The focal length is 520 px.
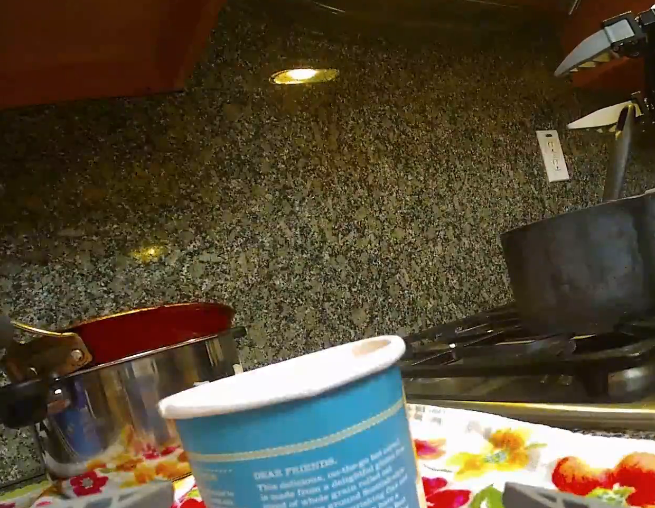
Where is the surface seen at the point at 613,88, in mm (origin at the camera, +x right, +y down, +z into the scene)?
(690, -417, 1235)

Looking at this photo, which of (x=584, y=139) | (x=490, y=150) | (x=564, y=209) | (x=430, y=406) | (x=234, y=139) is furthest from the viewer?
(x=584, y=139)

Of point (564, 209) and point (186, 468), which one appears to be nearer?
point (186, 468)

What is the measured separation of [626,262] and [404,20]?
0.736 meters

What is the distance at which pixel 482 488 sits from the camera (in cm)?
22.0

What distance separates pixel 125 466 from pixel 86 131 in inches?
18.98

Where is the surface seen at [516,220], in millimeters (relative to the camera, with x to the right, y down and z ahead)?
(373, -73, 1019)

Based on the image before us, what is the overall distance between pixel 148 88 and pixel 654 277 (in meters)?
0.649

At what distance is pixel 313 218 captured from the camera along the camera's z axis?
2.659 ft

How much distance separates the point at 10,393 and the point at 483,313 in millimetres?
756

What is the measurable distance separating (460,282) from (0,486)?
0.770 meters

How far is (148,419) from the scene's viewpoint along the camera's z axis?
1.219 ft

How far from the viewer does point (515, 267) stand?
450 millimetres

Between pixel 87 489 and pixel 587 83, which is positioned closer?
pixel 87 489

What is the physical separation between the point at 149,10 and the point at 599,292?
52.2cm

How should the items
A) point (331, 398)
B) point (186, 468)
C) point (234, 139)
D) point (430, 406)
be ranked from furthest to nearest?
point (234, 139)
point (186, 468)
point (430, 406)
point (331, 398)

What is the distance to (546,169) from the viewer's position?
1.095 meters

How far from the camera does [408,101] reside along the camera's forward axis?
94.8 centimetres

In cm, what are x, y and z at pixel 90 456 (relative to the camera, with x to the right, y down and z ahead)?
(-18.2, 14.9, 36.3)

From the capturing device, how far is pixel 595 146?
119.6 cm

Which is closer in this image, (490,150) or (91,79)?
(91,79)

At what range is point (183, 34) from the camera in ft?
2.055

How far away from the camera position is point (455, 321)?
2.848 ft
